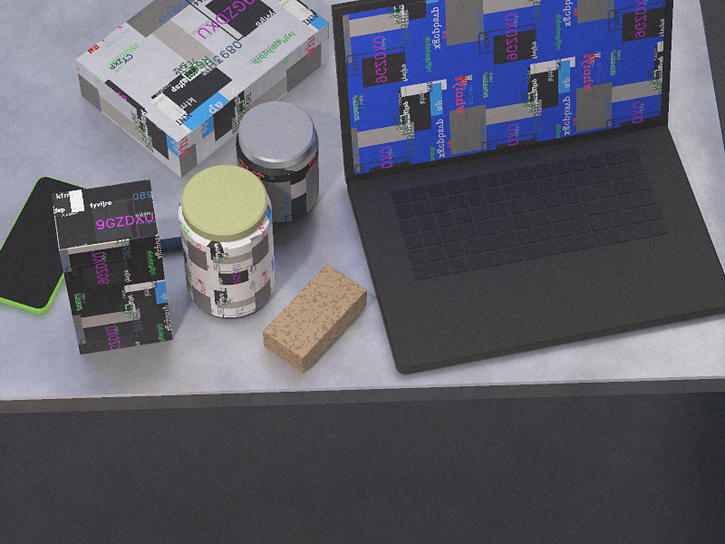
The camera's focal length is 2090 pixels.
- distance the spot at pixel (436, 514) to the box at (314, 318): 0.7 metres
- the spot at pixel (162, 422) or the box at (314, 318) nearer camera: the box at (314, 318)
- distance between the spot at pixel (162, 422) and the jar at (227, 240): 0.8 metres
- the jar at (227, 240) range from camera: 2.0 metres
